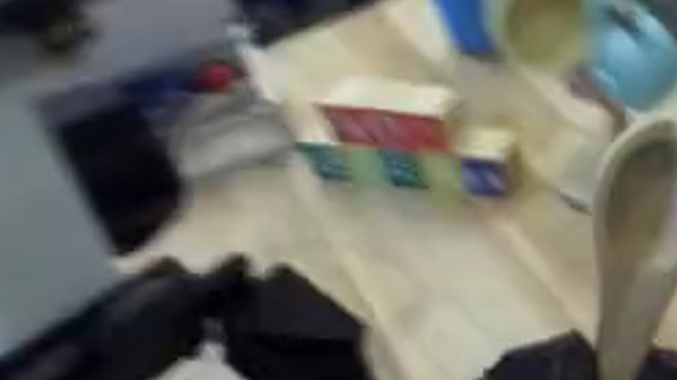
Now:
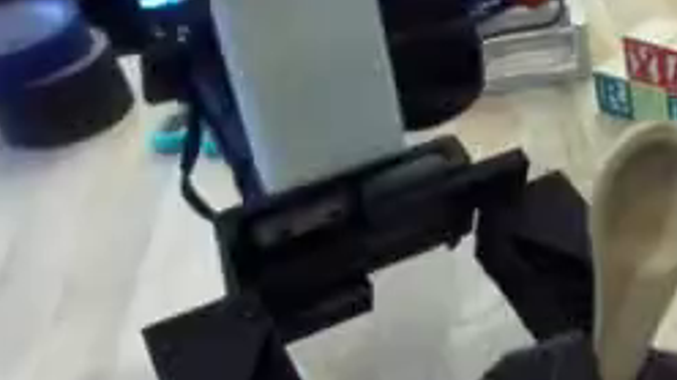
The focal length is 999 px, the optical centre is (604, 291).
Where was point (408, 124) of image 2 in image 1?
[118, 249]
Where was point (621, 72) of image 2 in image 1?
[326, 139]
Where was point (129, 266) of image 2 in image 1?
out of view
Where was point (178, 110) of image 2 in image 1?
out of view
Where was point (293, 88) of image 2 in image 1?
out of view
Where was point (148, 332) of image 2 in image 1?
out of view
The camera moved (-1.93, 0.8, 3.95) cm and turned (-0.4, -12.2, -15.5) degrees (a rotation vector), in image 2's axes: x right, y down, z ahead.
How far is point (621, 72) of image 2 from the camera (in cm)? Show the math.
Match in image 1: (326, 139)
Lens distortion: small
Corrected for the turn = (326, 139) rotated by (0.4, 12.2, 15.5) degrees = (592, 98)
Disparity in x = 592 - 621 = -29 px
Pixels from centre = 592 - 604 = -12 px
Depth = (focal length * move right - pixels from centre * move ahead) / disparity = (999 * (-1.93) - (-12) * 3.95) / (-29) = (-1928.07 - (-47.4)) / (-29) = -1880.67 / (-29) = 64.9 cm
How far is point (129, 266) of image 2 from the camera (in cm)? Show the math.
Match in image 1: out of view, so can't triangulate
Estimated depth ~ 59.3 cm
